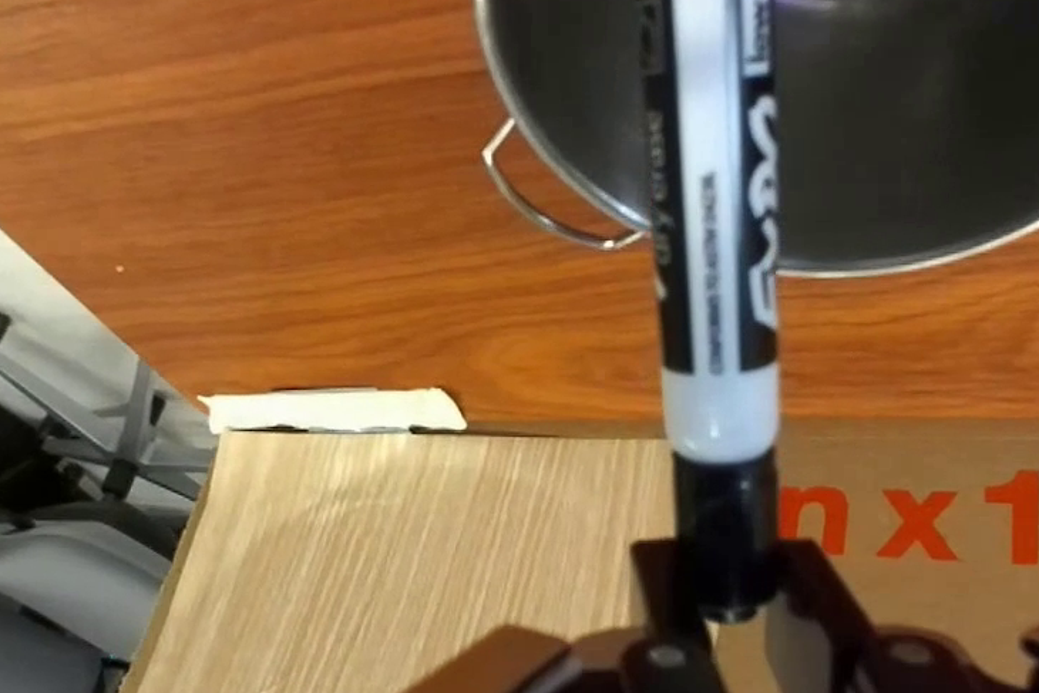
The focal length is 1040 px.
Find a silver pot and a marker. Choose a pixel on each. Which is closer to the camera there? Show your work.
Silver pot: pixel (979, 94), depth: about 17.2 cm
Marker: pixel (695, 101), depth: about 13.0 cm
Depths: 13.0 < 17.2
Answer: marker
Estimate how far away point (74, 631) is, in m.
1.897
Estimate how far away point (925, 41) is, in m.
0.183
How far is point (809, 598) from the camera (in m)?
0.148
